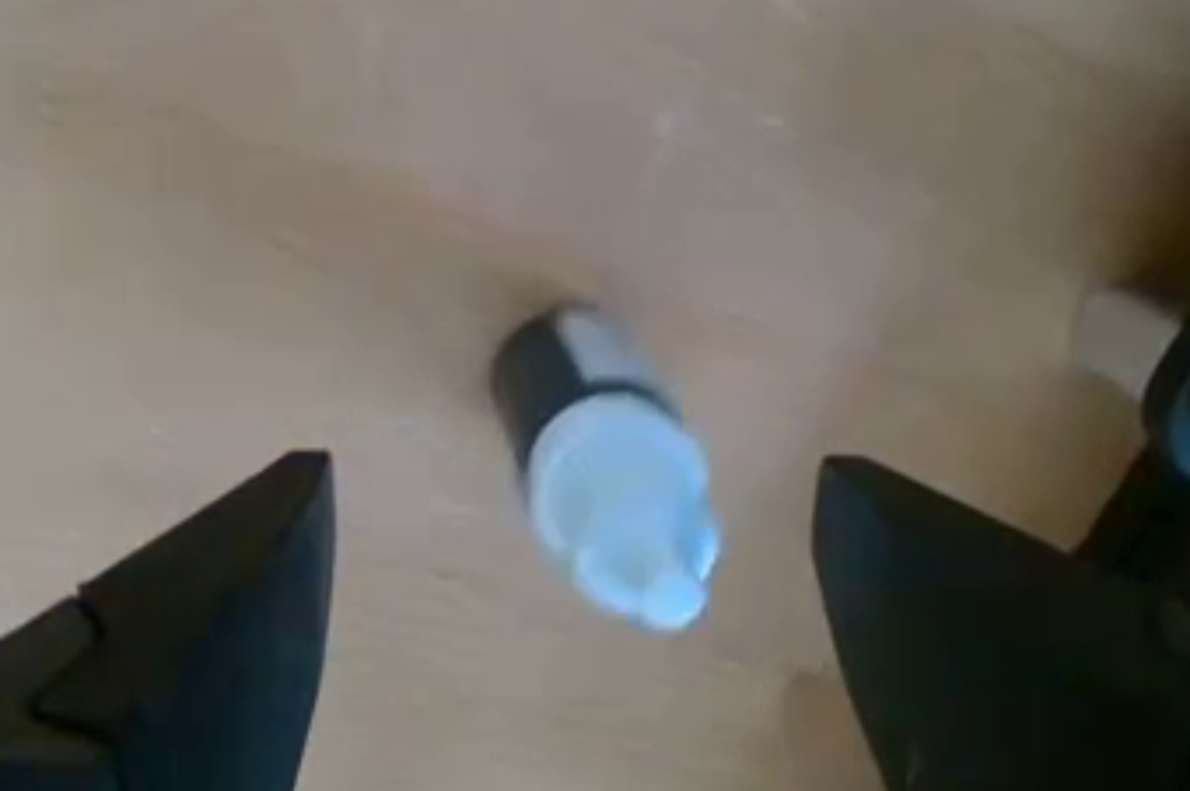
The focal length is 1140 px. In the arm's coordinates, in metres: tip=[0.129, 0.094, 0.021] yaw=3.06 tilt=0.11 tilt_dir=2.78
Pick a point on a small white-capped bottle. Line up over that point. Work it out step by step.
Small white-capped bottle: pixel (600, 467)
Where the gripper would land: (587, 490)
Offset right in the picture ≈ 0.002 m
Offset up in the picture ≈ 0.001 m
Picture right, in the arm's axes = (cos(yaw), sin(yaw)) = (cos(3.06), sin(3.06)) = (-0.997, 0.082)
Picture up, in the arm's axes = (-sin(yaw), cos(yaw)) = (-0.082, -0.997)
Move = offset right × picture right + offset up × picture up = 0.002 × (-0.997, 0.082) + 0.001 × (-0.082, -0.997) = (-0.002, -0.001) m
Target = tip + move = (0.129, 0.094) + (-0.002, -0.001) = (0.127, 0.093) m
Length of the move = √((-0.002)² + (-0.001)²) = 0.002 m
Lined up before moving (within 0.02 m)? 0.002 < 0.02, so yes
